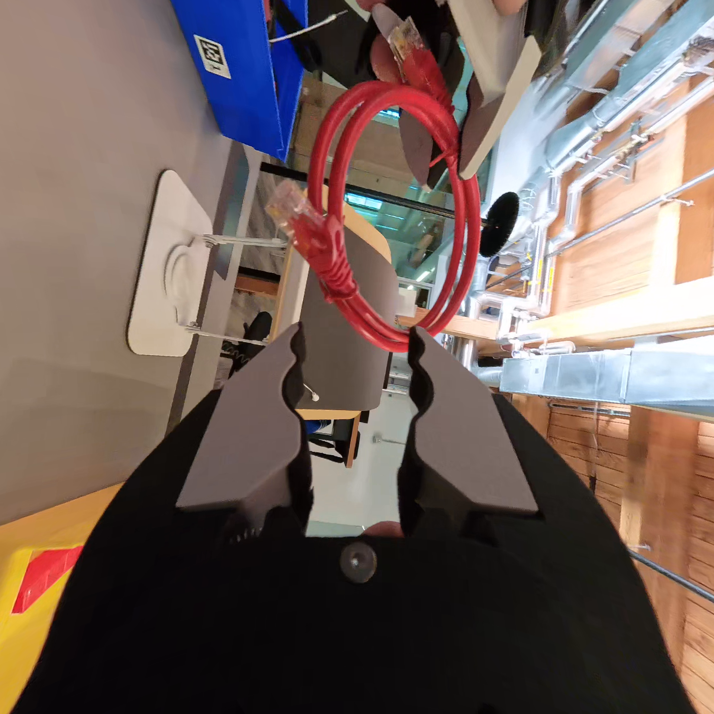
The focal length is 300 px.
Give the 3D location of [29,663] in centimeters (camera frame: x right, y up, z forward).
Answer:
(-30.6, -28.7, 28.0)

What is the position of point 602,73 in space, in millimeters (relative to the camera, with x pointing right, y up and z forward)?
(2298, 2657, 2803)

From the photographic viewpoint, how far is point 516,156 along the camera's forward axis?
3.331m

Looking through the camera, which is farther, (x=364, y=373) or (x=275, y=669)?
(x=364, y=373)

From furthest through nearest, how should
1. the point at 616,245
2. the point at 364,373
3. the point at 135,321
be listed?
the point at 616,245 > the point at 364,373 > the point at 135,321

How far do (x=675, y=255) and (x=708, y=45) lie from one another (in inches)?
51.43

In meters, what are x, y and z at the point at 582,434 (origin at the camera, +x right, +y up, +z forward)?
(2.131, -0.731, 2.826)

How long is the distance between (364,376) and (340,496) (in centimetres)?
466.2

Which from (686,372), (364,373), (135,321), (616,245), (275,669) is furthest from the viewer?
(616,245)

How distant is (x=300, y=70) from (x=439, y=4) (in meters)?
0.500

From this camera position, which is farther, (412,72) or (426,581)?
(412,72)

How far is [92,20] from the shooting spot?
23.0 cm

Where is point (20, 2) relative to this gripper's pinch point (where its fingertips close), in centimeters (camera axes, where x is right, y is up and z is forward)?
(-20.5, 20.1, 3.0)

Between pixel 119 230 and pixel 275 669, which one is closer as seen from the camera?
pixel 275 669

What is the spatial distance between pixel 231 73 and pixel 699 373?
2.028 m

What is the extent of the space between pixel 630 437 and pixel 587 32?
3.631m

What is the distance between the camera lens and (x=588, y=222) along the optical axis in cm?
320.3

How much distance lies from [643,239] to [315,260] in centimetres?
367.6

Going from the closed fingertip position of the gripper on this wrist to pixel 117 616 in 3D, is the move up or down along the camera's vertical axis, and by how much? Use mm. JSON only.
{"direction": "down", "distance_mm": 55}

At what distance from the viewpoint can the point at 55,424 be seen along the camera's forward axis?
26.3 centimetres

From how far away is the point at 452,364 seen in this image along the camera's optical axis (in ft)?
0.344

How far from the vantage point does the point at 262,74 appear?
35.7 cm

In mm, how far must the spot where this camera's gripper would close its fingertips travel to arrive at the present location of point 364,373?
407

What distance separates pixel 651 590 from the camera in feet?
6.175

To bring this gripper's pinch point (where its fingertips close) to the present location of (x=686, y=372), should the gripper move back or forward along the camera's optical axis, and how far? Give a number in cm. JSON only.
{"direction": "forward", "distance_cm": 126.0}

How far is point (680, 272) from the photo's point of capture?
2.063 m

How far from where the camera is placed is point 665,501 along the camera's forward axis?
1.941 metres
